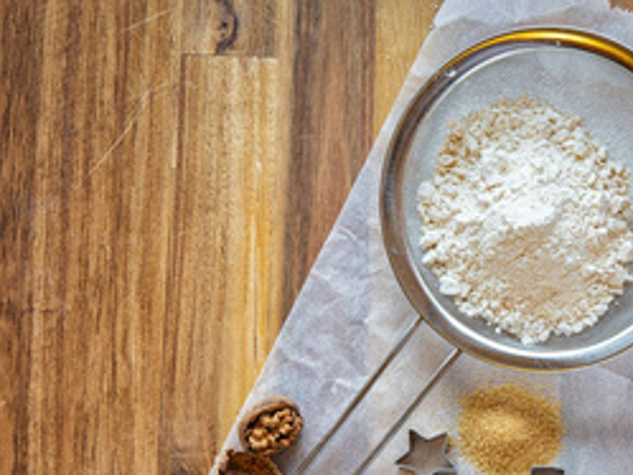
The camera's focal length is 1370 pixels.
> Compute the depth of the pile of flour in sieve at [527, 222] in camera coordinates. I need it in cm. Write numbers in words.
eighty centimetres
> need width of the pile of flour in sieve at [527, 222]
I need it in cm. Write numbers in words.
thirteen centimetres
